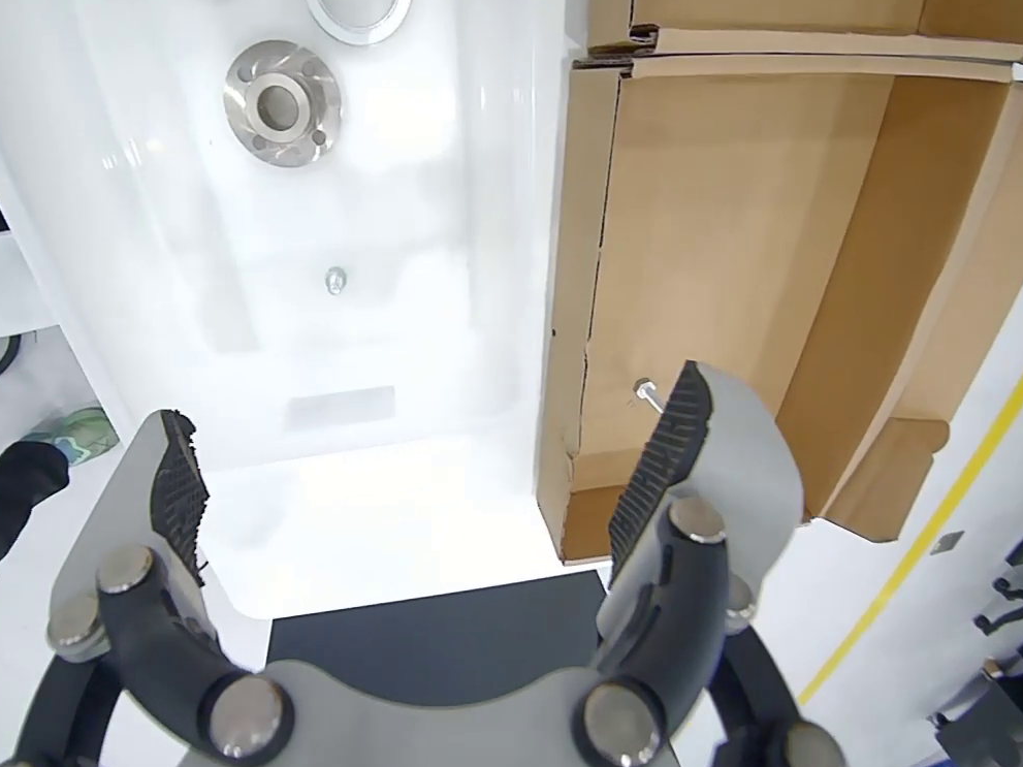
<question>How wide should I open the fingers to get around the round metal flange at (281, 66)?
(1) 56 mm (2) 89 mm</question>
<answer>(1)</answer>
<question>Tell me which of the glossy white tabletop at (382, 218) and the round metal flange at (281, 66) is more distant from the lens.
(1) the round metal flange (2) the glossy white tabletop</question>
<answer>(2)</answer>
